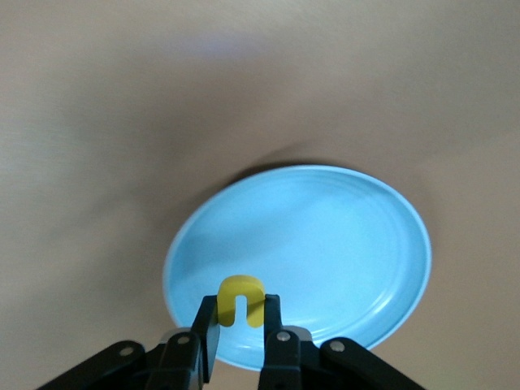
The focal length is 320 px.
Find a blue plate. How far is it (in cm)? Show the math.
Location: (333, 241)
Endpoints: (177, 235), (429, 270)
Apparent size = √((429 - 177)² + (270 - 235)²) = 254 px
Real size ≈ 18.4 cm
Depth = focal length · real size / apparent size = 320 · 18.4 / 254 = 23.2 cm
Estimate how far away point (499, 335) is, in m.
0.315
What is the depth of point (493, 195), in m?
0.237
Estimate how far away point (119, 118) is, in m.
0.195
